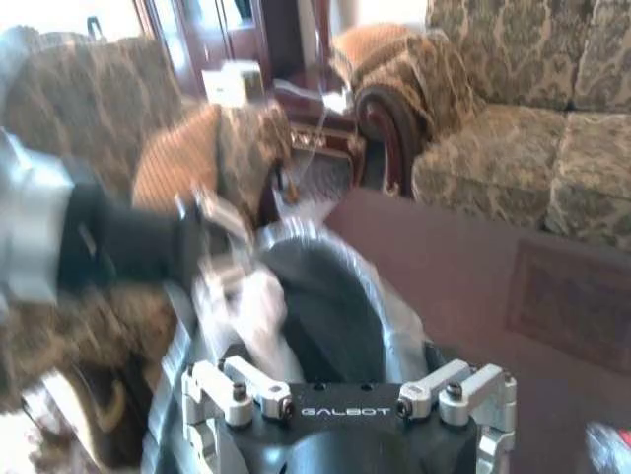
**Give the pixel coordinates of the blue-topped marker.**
This photo doesn't show any blue-topped marker.

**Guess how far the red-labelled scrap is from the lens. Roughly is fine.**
Maybe 54 cm.

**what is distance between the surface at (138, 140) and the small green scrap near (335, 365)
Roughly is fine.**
I can't spot any small green scrap.

